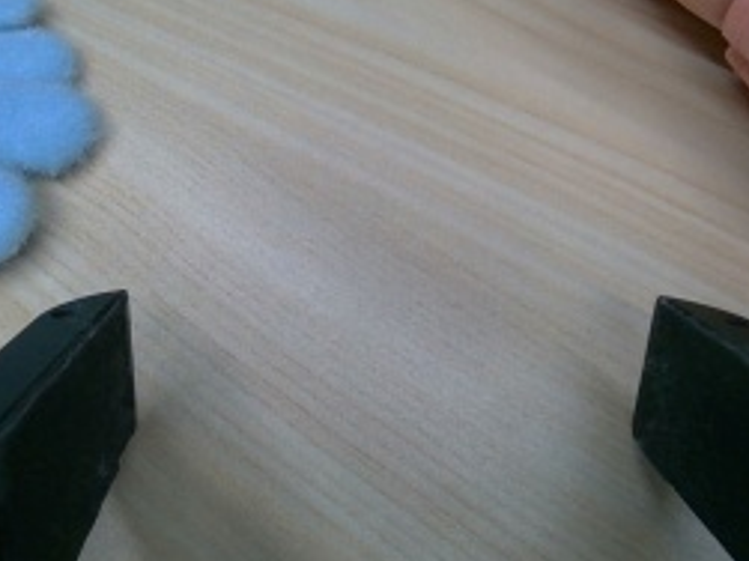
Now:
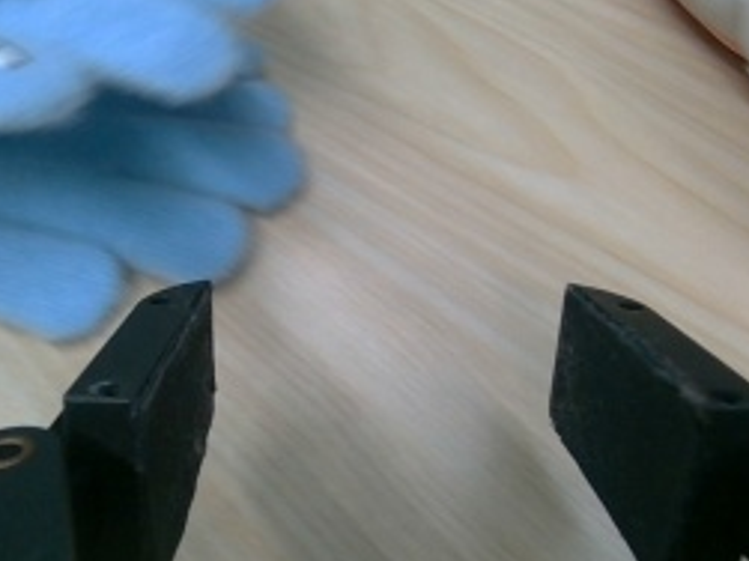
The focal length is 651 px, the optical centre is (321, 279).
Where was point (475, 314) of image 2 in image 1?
[263, 117]
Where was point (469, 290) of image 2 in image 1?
[258, 97]
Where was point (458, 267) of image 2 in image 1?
[247, 78]
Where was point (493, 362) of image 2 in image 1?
[279, 155]
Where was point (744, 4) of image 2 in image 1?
out of view
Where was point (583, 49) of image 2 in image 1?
out of view
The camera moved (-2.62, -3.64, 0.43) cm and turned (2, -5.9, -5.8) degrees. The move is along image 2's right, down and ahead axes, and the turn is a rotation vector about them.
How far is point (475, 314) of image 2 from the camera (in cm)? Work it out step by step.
Match in image 1: (263, 117)
Lens distortion: small
Without the rotation = (263, 117) rotated by (-2, 5.9, 5.8) degrees = (346, 140)
Parallax in y = 140 − 314 = -174 px
Pixels from centre = 140 − 279 = -139 px
Depth = (focal length × move down − pixels from centre × move ahead) ÷ parallax = (651 × (-3.64) − (-139) × 0.43) ÷ (-174) = (-2369.64 − (-59.77)) ÷ (-174) = -2309.87 ÷ (-174) = 13.3 cm
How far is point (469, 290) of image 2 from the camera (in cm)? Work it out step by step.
Match in image 1: (258, 97)
Lens distortion: small
Without the rotation = (258, 97) rotated by (-2, 5.9, 5.8) degrees = (343, 120)
Parallax in y = 120 − 290 = -170 px
Pixels from centre = 120 − 279 = -159 px
Depth = (focal length × move down − pixels from centre × move ahead) ÷ parallax = (651 × (-3.64) − (-159) × 0.43) ÷ (-170) = (-2369.64 − (-68.37)) ÷ (-170) = -2301.27 ÷ (-170) = 13.5 cm
